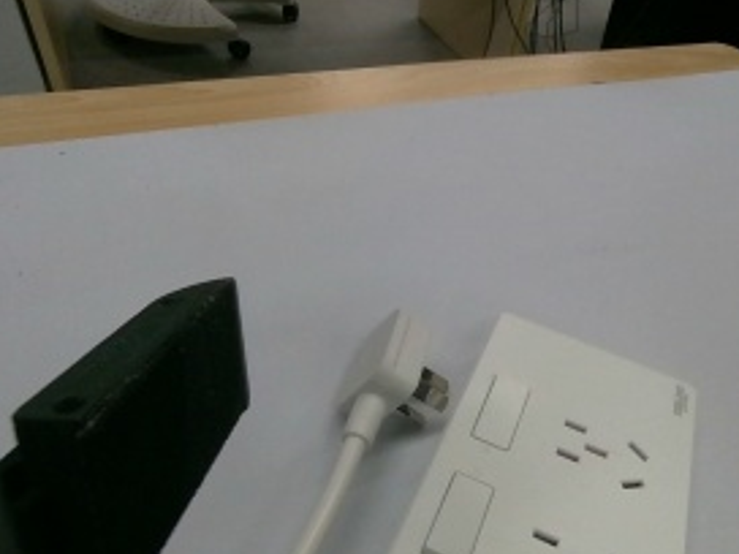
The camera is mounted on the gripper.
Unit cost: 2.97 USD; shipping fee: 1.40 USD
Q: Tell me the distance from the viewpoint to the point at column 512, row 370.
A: 0.221 m.
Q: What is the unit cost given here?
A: The unit cost is 2.97 USD.
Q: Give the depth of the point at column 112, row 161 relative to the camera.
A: 0.339 m.
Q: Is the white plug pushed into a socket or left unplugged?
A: The white plug is unplugged, with its metal prongs exposed.
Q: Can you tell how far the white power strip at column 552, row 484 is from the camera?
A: 0.189 m.
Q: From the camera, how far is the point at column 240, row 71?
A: 1.709 m.
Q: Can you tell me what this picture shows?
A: A white plug on a cord lies next to a white power strip on a pale tabletop, with a dark gripper part at the left and a wheeled piece of furniture on the floor behind.
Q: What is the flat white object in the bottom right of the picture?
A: It is a white power strip with sockets and switches.
